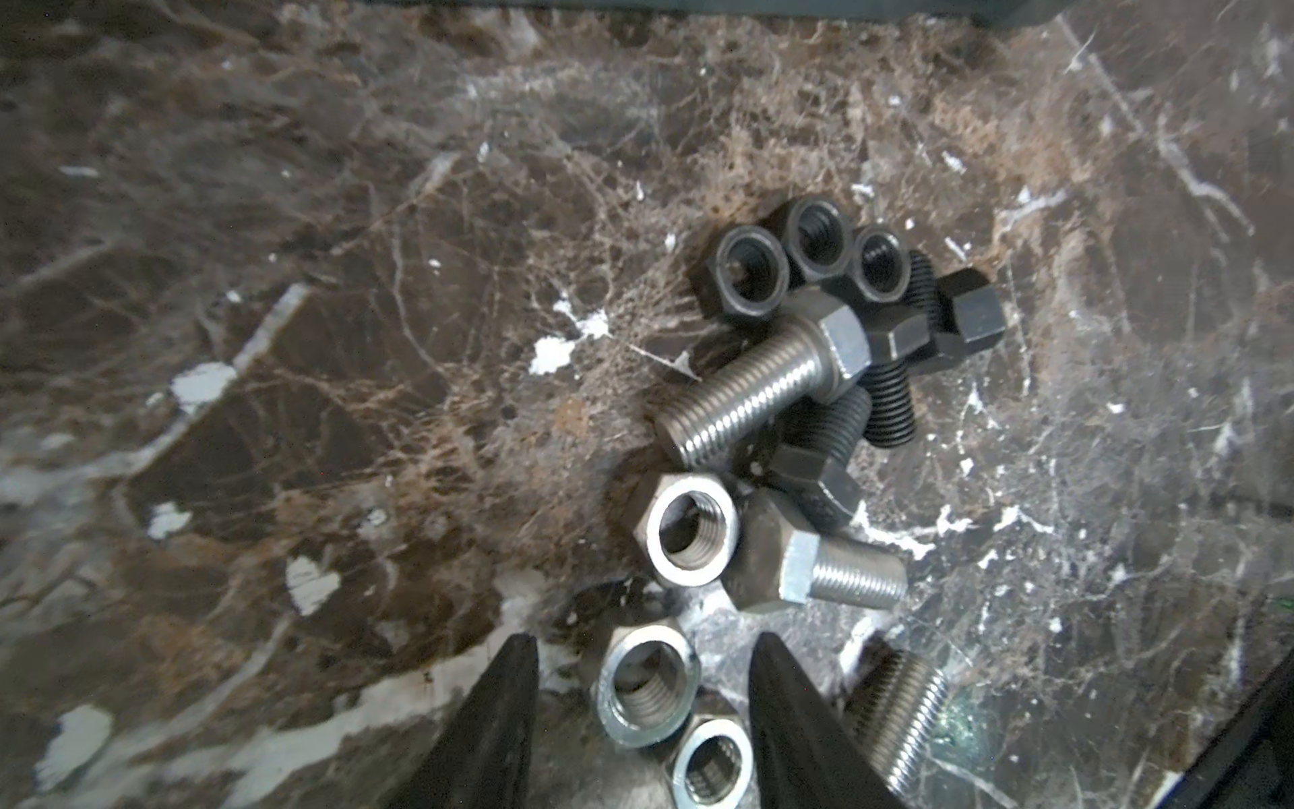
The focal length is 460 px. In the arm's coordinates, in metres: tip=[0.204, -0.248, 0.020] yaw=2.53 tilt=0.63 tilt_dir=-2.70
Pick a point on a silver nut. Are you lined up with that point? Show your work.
Silver nut: pixel (648, 683)
Spot straight below the gripper: (637, 663)
Gap right in the image ≈ 0.007 m
Gap up in the image ≈ -0.010 m
Image right, in the arm's axes = (cos(yaw), sin(yaw)) = (cos(2.53), sin(2.53)) = (-0.819, 0.574)
Image up, in the arm's axes = (-sin(yaw), cos(yaw)) = (-0.574, -0.819)
Move = gap right × image right + gap up × image up = 0.007 × (-0.819, 0.574) + (-0.010) × (-0.574, -0.819) = (0.000, 0.012) m
Goal = tip + move = (0.204, -0.248) + (0.000, 0.012) = (0.204, -0.236) m
Distance to move = √(0.000² + 0.012²) = 0.012 m
Lined up (within 0.02 m)? 0.012 < 0.02, so yes
